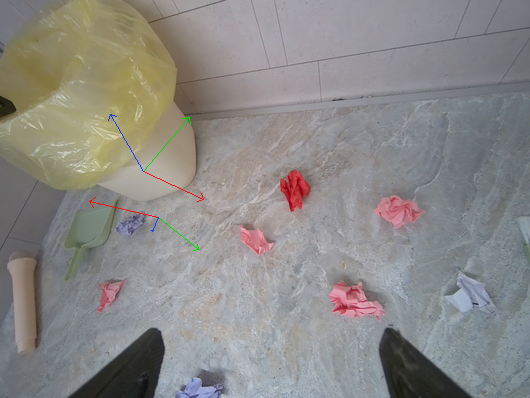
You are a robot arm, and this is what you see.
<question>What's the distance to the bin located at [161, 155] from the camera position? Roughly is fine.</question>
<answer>approximately 44 cm</answer>
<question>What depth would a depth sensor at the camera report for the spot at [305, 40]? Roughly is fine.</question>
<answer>approximately 42 cm</answer>
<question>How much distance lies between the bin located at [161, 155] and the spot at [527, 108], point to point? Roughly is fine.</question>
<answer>approximately 62 cm</answer>
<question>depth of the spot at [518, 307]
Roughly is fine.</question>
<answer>approximately 27 cm</answer>
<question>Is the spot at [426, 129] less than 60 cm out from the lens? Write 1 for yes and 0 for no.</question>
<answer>1</answer>
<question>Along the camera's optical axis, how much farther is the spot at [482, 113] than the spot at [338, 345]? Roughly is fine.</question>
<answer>approximately 7 cm</answer>
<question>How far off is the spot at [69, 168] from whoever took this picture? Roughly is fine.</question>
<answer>approximately 34 cm</answer>
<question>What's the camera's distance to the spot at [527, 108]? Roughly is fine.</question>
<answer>approximately 36 cm</answer>
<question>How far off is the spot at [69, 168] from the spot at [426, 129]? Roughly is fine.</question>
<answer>approximately 59 cm</answer>
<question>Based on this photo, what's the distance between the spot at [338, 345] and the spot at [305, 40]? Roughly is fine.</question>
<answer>approximately 48 cm</answer>
